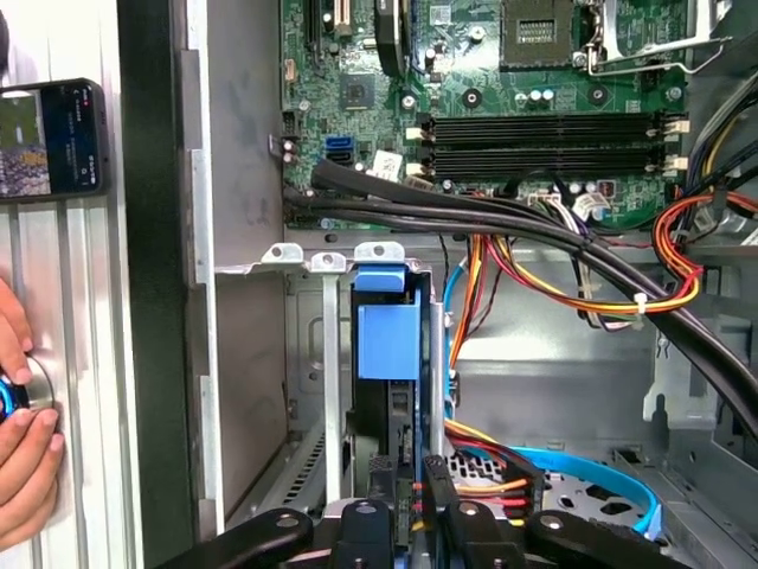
Operator: In the photo, is the small square chip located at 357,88 right or left of the phone?
1) left
2) right
Robot: 2
Operator: Would a person carrying the phone over to the motherboard located at 438,95 have to move it toward the right or the left side of the photo?
1) left
2) right
Robot: 2
Operator: Is a finger opening of 1 cm too small for the small square chip?
1) No
2) Yes
Robot: 2
